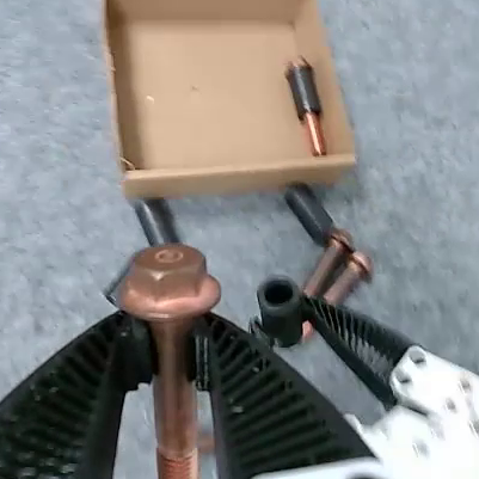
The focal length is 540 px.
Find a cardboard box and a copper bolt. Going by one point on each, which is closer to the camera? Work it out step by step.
Cardboard box: pixel (203, 43), depth: about 42.0 cm
Copper bolt: pixel (169, 288), depth: about 11.9 cm
Depths: 11.9 < 42.0
Closer to the camera: copper bolt
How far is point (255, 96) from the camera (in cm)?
41.4
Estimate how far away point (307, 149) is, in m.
0.40
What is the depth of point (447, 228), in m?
0.39
